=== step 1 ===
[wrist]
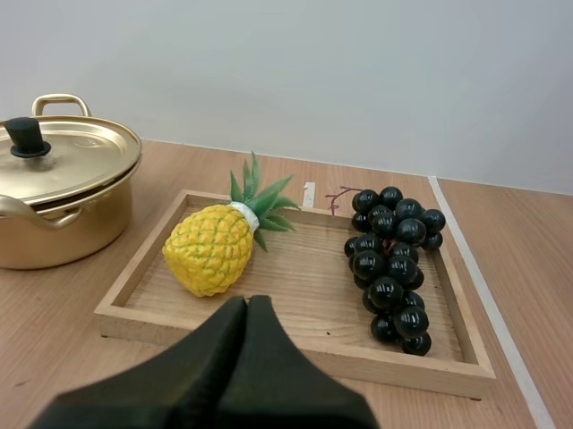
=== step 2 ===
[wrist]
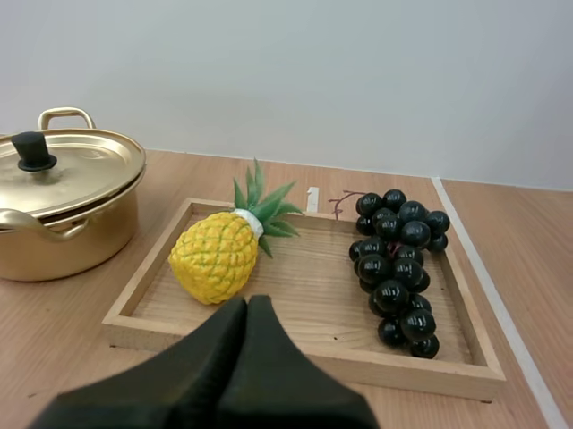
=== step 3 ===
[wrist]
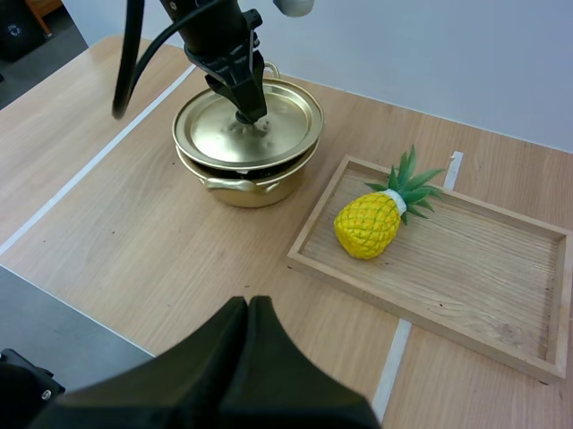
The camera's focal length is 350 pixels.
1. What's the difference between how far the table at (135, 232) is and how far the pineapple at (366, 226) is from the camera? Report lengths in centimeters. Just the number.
8.3
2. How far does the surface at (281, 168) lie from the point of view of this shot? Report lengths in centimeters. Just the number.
36.2
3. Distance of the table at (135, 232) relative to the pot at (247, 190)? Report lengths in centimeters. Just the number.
16.6
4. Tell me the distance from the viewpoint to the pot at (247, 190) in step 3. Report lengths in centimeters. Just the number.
33.7
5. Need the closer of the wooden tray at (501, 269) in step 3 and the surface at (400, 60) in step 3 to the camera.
wooden tray at (501, 269) in step 3
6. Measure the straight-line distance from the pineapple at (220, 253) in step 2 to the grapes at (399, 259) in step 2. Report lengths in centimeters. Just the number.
12.3
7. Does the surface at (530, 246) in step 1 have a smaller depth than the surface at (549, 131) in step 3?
yes
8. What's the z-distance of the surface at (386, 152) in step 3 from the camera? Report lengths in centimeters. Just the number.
46.9
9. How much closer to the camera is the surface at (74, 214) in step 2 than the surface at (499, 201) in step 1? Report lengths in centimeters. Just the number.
19.1
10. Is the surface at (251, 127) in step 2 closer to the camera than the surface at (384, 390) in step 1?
no
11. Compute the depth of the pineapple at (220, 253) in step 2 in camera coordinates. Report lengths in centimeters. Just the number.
23.6
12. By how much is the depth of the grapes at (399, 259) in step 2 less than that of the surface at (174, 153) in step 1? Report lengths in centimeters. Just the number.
23.0
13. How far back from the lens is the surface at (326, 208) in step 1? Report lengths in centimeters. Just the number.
39.4
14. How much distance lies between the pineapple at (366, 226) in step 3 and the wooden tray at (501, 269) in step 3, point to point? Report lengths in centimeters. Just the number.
15.9
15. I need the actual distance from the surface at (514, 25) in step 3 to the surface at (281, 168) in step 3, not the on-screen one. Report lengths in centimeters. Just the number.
30.1
